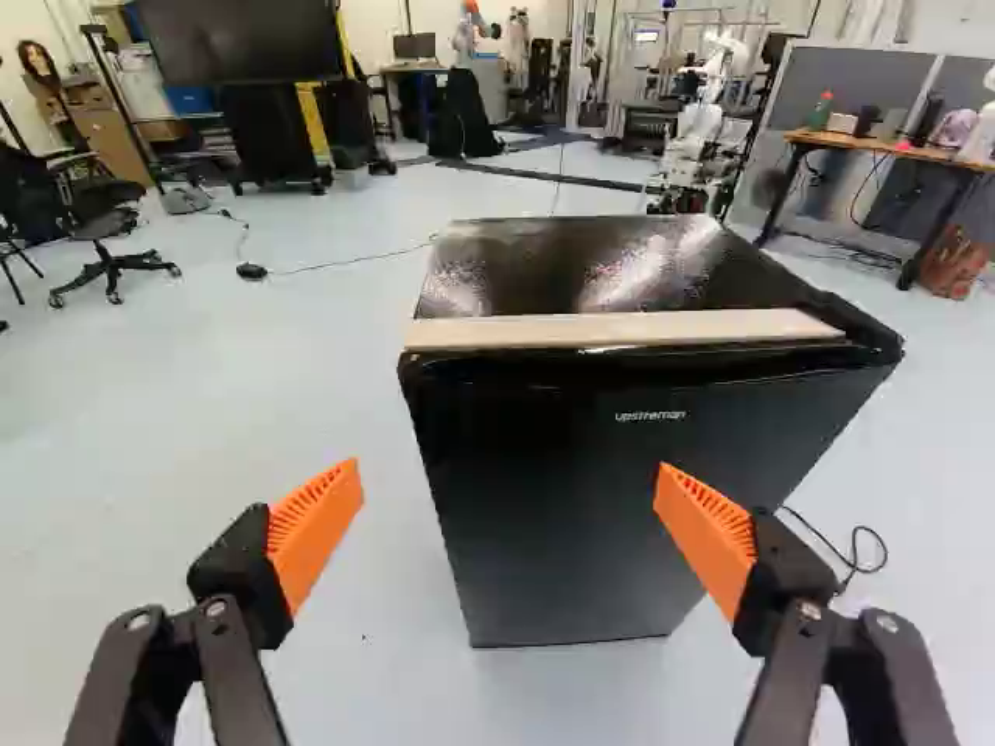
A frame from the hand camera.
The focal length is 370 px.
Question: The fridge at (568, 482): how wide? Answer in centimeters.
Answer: About 46.6 centimeters, judging by the image.

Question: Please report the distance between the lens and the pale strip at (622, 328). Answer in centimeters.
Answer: Somewhere near 37.6 centimeters.

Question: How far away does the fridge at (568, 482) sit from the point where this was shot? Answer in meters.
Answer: It's roughly 0.438 meters from the lens.

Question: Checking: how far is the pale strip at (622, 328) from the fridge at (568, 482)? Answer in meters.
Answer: Close to 0.188 meters.

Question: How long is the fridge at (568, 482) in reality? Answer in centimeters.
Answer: Probably 85.7 centimeters.

